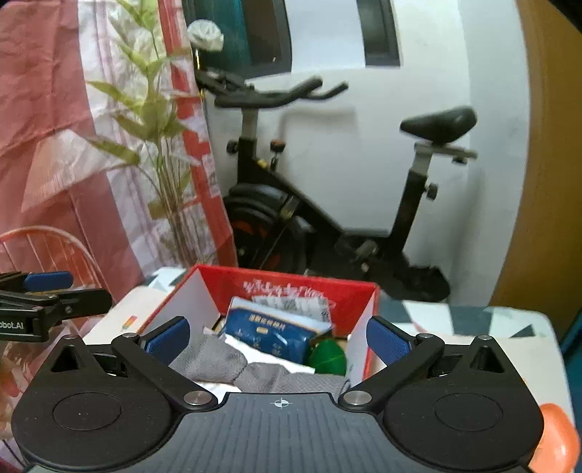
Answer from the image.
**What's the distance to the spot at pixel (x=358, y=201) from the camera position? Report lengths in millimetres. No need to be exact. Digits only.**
1131

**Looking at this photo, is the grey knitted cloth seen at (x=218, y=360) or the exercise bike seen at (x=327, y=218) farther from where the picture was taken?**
exercise bike

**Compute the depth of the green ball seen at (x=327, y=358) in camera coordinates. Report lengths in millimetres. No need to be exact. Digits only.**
325

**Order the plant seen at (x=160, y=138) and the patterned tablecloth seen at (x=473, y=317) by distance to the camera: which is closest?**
patterned tablecloth

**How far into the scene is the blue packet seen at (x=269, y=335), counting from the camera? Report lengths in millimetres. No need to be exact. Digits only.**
371

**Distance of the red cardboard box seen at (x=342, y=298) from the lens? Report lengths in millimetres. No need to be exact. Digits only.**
390

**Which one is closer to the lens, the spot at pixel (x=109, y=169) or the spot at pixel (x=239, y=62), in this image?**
spot at pixel (x=109, y=169)

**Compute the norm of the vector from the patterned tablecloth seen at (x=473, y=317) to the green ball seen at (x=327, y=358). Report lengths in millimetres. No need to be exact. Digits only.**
333

